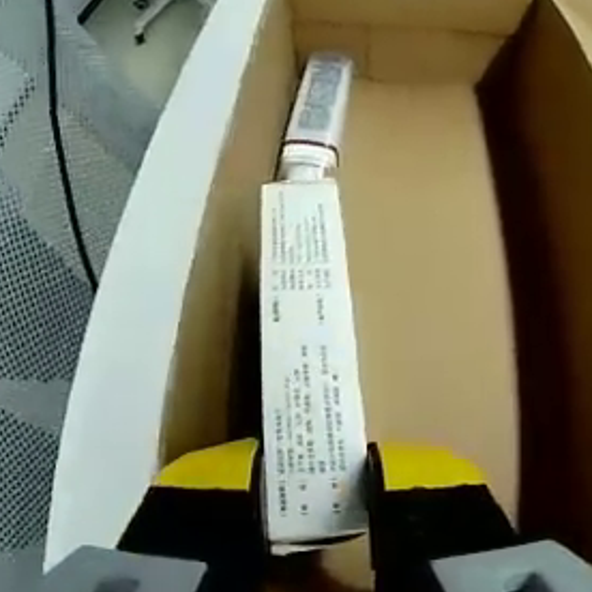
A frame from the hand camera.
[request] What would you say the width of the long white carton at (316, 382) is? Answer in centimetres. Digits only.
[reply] 2.7
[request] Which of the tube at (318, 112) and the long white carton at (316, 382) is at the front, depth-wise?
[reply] long white carton
